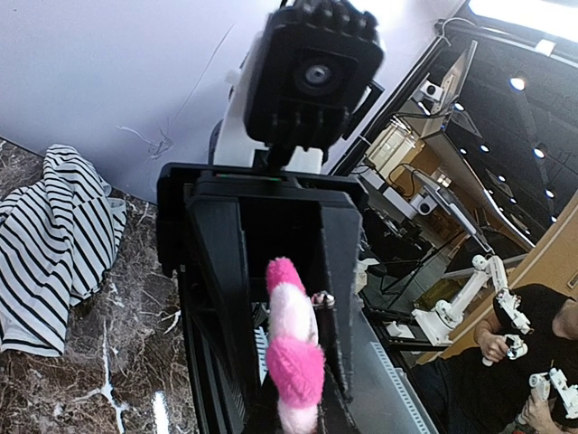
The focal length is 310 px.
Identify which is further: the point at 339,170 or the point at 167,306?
the point at 339,170

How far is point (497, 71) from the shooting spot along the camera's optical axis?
119.36 inches

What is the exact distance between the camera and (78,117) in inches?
20.22

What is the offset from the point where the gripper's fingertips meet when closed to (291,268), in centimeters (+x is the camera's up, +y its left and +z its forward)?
(3.7, 0.1, 0.2)

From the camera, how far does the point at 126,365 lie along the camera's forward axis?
314 mm

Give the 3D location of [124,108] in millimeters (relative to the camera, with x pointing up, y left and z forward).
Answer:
(213, 325, 540)

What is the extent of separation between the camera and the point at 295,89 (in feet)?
0.308

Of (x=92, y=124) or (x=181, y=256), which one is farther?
(x=92, y=124)

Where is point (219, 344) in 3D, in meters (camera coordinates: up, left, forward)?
(-0.053, 0.027, 0.118)

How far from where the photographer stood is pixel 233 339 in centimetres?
9.3

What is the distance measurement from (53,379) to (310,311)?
336 mm

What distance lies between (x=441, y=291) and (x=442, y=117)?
3.546 metres

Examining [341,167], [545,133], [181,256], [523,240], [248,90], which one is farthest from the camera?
[523,240]

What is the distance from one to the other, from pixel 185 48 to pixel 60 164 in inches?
12.61

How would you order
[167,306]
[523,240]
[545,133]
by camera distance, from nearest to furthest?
[167,306] < [545,133] < [523,240]

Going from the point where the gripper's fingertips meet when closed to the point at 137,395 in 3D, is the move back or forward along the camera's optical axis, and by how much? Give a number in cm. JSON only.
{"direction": "back", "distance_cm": 2.2}

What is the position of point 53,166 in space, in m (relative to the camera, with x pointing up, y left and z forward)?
(0.085, 0.412, 0.439)

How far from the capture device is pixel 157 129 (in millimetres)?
588

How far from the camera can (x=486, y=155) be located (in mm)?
4665

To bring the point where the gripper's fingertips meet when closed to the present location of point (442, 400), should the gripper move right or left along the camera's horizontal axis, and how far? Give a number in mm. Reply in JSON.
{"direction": "right", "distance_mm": 40}

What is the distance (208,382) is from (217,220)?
1.159 feet

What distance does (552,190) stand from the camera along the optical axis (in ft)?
11.424

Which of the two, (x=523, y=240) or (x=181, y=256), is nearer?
(x=181, y=256)

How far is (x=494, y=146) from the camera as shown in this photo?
4299mm

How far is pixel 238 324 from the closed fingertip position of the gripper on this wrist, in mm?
26

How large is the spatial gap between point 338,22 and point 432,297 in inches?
162.12

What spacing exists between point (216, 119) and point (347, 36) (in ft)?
1.898
